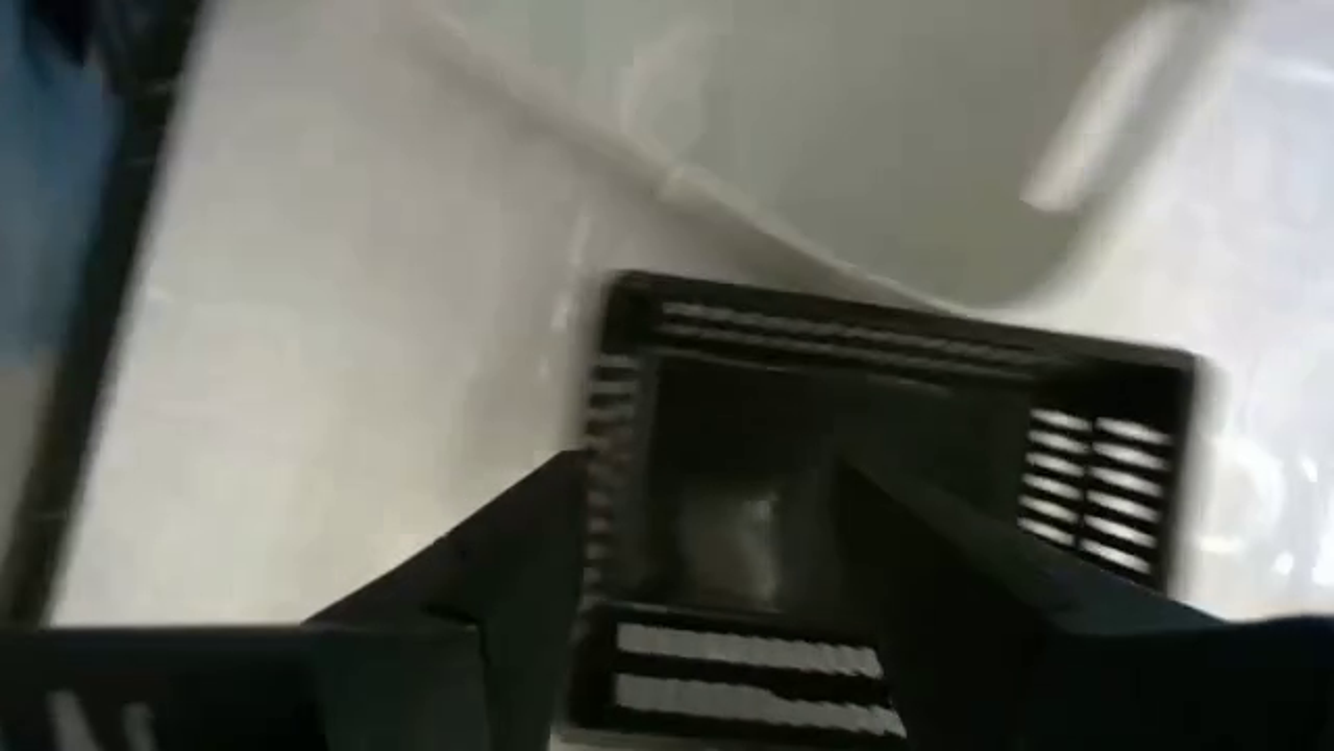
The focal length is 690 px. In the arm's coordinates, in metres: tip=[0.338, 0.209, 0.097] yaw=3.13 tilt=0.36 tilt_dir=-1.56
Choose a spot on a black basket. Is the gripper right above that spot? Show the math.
Black basket: at (753, 378)
Going straight down, the gripper lands at: (703, 440)
Offset right in the image ≈ 0.015 m
Offset up in the image ≈ 0.019 m
Image right, in the arm's axes = (cos(yaw), sin(yaw)) = (cos(3.13), sin(3.13)) = (-1.000, 0.012)
Image up, in the arm's axes = (-sin(yaw), cos(yaw)) = (-0.012, -1.000)
Move = offset right × image right + offset up × image up = 0.015 × (-1.000, 0.012) + 0.019 × (-0.012, -1.000) = (-0.015, -0.019) m
Goal = tip + move = (0.338, 0.209) + (-0.015, -0.019) = (0.323, 0.190) m
Distance to move = √((-0.015)² + (-0.019)²) = 0.024 m
Lined up (within 0.02 m)? 0.024 ≥ 0.02, so no
